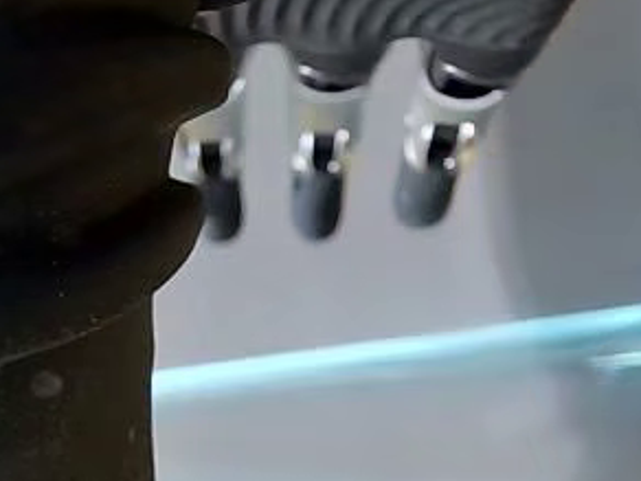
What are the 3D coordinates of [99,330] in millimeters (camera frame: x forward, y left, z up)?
(57, 20, -8)

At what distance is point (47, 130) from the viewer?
46 millimetres

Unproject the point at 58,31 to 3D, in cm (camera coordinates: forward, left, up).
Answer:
(4.6, 1.8, 1.4)

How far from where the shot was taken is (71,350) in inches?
2.20

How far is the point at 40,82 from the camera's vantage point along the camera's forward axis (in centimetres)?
4.5

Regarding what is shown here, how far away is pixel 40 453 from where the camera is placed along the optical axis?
6.3 centimetres

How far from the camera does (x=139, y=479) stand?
7.4 cm

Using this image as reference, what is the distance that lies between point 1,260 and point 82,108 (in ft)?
0.046

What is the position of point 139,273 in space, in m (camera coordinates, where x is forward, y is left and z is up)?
(0.057, 0.016, -0.003)

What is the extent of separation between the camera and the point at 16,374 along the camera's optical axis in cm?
5.6

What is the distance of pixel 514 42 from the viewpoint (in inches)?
4.37

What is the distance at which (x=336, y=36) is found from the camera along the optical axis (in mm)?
96

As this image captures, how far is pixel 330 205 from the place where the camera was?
0.633 feet
